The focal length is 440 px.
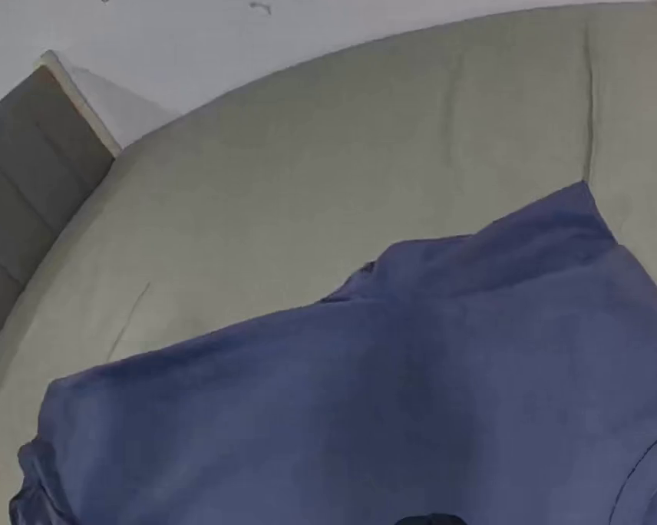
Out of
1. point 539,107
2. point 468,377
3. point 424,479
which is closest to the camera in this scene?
point 424,479

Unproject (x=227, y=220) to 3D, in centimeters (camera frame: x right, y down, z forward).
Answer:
(-12.7, -5.4, 54.4)

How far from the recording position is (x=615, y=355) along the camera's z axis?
0.21 metres

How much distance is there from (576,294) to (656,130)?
25.1 cm

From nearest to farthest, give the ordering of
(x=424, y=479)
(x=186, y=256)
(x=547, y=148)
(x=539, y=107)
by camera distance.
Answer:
(x=424, y=479) < (x=547, y=148) < (x=539, y=107) < (x=186, y=256)

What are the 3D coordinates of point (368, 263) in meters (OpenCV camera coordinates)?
(0.033, 0.001, 0.372)

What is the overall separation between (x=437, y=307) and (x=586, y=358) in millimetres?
108

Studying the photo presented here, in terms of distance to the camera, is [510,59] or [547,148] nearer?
[547,148]

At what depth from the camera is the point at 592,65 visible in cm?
48.3

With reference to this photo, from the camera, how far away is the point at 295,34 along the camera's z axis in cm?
91.2

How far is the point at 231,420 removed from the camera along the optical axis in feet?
1.02

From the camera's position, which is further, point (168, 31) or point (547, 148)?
point (168, 31)

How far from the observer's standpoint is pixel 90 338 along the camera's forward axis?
20.56 inches

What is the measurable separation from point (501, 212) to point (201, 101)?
0.95m

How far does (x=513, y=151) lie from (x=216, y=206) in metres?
0.38

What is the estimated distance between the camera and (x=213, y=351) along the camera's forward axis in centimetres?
36.4

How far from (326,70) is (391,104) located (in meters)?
0.30

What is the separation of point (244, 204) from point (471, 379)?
1.275ft

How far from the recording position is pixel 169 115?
1122mm

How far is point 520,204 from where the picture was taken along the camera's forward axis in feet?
1.14

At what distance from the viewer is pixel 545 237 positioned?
11.65 inches

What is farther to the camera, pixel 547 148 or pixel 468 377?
pixel 547 148

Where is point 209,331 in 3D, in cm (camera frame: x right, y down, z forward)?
(-11.5, 6.2, 41.1)
